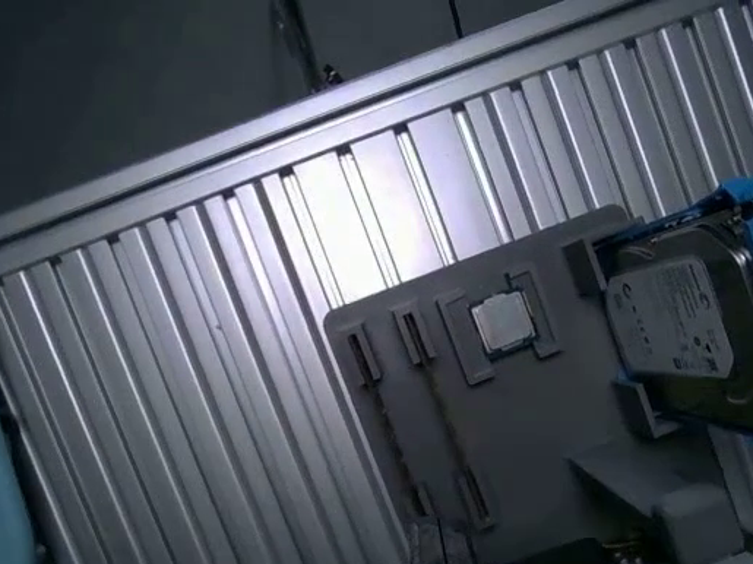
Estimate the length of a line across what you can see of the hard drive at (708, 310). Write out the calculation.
True size ~ 10.1 cm
Endpoints: (683, 221), (743, 429)
Apparent size = sqrt((743 - 683)**2 + (429 - 221)**2) = 216 px
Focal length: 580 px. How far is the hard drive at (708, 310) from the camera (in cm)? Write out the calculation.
Depth = focal length * true size / apparent size = 580 * 10.1 / 216 = 27.1 cm
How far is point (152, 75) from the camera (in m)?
1.061
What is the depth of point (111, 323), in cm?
37.4
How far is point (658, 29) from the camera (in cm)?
37.2
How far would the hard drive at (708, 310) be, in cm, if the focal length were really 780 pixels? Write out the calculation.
Depth = focal length * true size / apparent size = 780 * 10.1 / 216 = 36.5 cm
